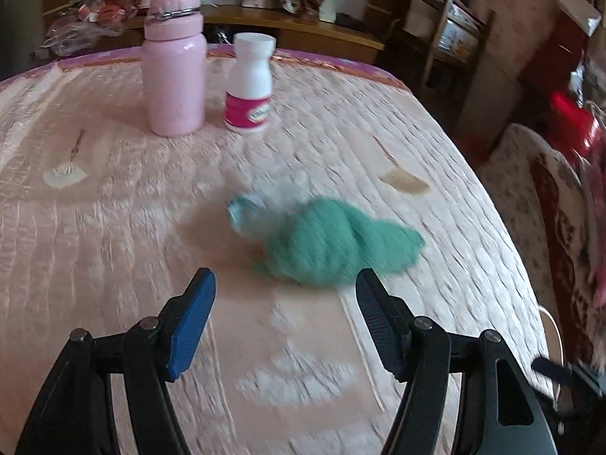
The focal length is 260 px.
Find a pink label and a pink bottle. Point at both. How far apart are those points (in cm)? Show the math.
Pink label: pixel (247, 112), depth ≈ 25.6 cm
Pink bottle: pixel (175, 61), depth ≈ 19.3 cm
Difference across the image ≈ 6.9 cm
Depth difference = 25.6 - 19.3 = 6.3 cm
Straight-line distance = √(difference across the image² + depth difference²) = √(6.9² + 6.3²) = 9.3 cm
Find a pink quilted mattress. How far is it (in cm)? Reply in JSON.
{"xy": [75, 254], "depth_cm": 15.4}
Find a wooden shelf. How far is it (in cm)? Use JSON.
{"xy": [448, 24], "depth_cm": 82.4}
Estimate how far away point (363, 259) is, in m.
0.159
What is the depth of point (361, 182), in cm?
26.2
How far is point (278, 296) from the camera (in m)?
0.171
